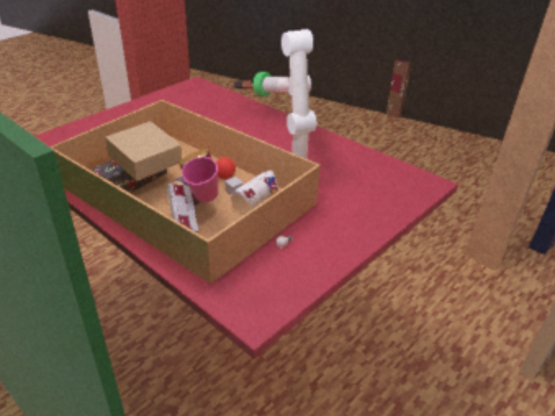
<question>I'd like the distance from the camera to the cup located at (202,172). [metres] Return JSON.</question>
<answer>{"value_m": 1.27}</answer>
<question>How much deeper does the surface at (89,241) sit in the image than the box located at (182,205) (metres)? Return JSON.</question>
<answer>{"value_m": 1.29}</answer>
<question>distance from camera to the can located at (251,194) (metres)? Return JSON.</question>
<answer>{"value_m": 1.29}</answer>
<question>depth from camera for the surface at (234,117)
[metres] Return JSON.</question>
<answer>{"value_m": 1.77}</answer>
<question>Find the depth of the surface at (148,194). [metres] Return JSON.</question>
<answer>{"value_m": 1.37}</answer>
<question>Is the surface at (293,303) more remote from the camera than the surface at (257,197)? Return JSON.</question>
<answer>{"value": false}</answer>
